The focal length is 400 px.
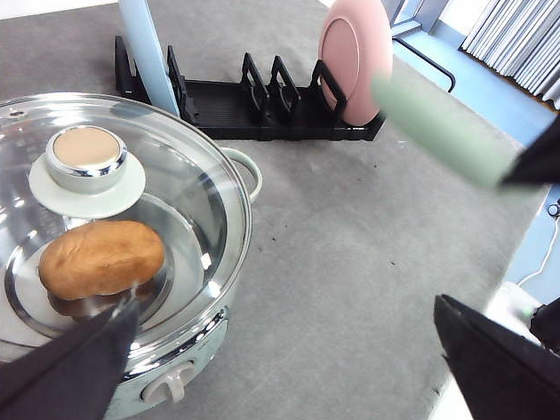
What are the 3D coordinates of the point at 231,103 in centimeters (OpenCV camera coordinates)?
(-7.8, -17.3, 65.8)

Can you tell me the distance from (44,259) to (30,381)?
0.954 ft

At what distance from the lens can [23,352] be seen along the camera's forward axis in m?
0.238

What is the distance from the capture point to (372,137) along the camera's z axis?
2.323 feet

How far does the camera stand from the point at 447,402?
0.437 metres

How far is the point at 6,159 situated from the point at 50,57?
35.7 cm

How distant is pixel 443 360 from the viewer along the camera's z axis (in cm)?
46.8

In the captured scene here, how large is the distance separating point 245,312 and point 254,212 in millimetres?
142

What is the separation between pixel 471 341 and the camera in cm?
9.1

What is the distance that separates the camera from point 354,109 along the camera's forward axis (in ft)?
2.061

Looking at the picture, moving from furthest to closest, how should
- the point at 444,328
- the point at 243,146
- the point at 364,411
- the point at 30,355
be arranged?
the point at 243,146 > the point at 364,411 > the point at 444,328 > the point at 30,355

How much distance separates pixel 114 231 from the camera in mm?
342

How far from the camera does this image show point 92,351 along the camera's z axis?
83 millimetres

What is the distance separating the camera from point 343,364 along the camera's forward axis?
432mm

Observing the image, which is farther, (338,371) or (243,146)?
(243,146)

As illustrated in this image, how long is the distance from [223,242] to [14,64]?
46.5 cm

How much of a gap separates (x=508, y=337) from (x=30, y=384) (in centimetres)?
9.1

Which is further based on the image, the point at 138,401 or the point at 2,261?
the point at 2,261

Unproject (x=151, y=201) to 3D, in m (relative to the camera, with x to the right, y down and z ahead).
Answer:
(-0.137, -0.009, 0.436)

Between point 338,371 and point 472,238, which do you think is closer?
point 338,371

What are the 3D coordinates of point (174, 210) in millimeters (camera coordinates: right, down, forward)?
(-112, 1, 435)

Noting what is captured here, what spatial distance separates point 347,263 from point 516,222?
360 mm

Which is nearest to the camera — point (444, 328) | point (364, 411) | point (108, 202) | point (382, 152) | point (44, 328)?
point (444, 328)
